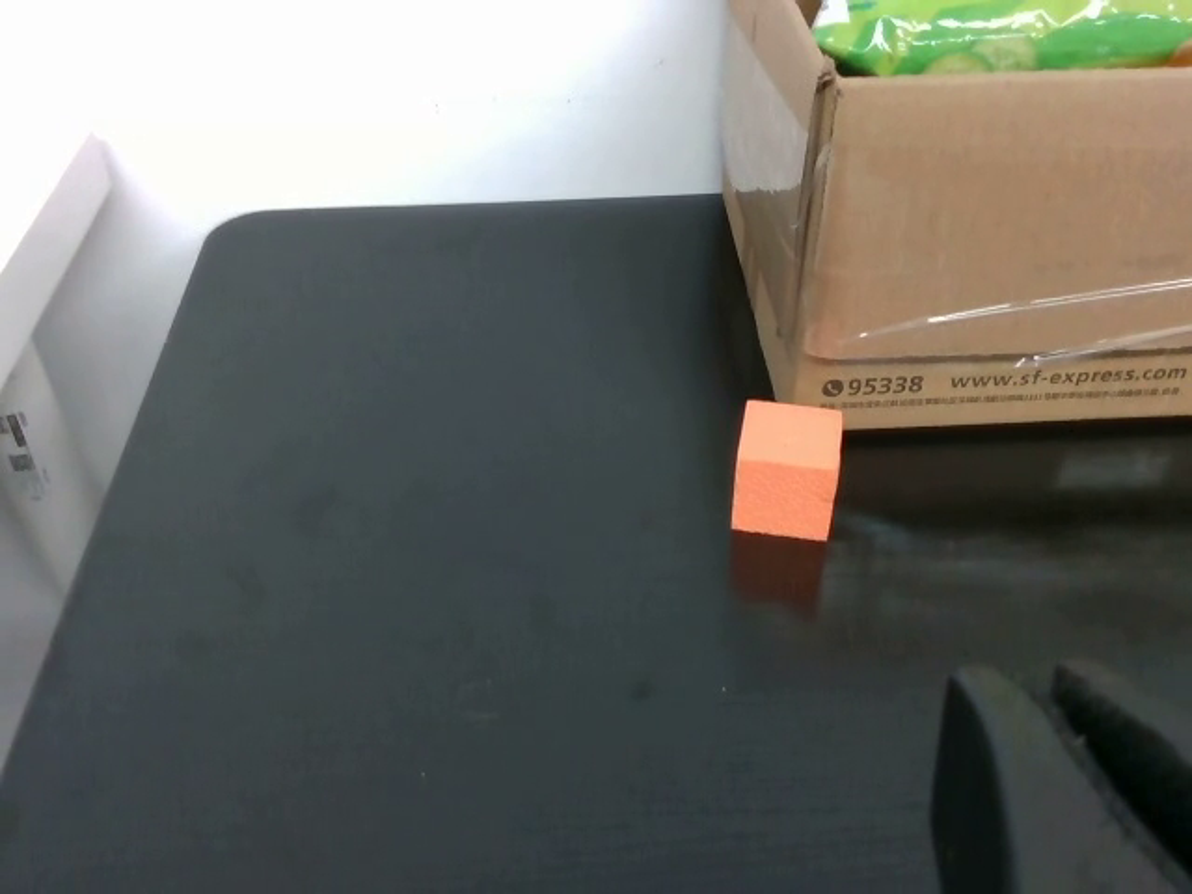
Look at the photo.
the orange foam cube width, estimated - 4 centimeters
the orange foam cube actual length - 8 centimeters
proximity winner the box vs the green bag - the box
